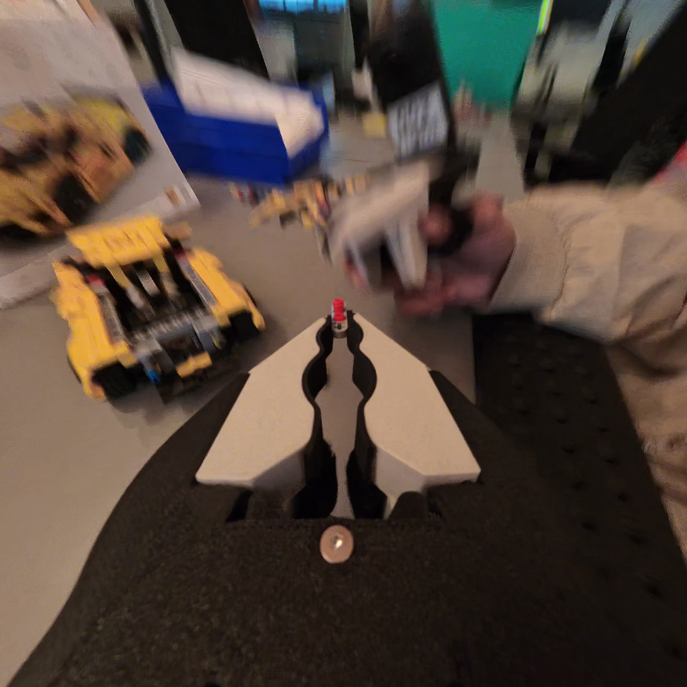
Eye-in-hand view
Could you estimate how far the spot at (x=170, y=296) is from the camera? Around 23.8 cm.
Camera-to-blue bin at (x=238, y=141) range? Around 43.9 cm.
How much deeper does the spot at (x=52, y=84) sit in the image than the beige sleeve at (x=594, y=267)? Around 5.0 cm.
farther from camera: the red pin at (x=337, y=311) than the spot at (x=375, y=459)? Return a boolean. True
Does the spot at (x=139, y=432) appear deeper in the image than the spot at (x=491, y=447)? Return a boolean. True
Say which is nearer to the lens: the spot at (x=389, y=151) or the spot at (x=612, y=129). The spot at (x=389, y=151).
